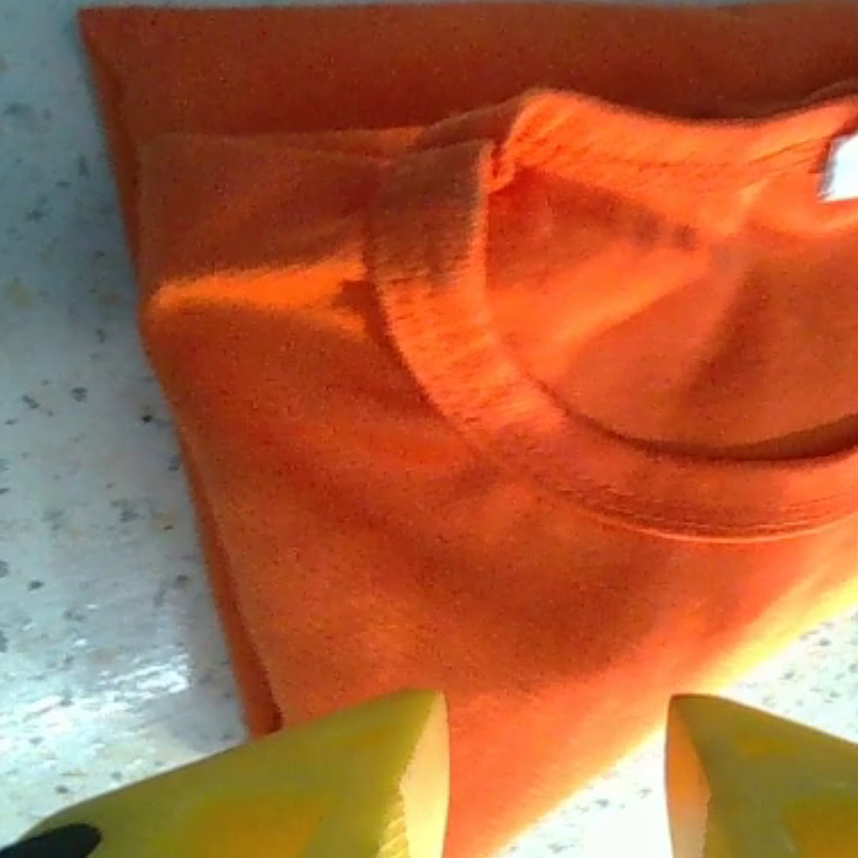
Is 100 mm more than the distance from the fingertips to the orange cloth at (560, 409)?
yes

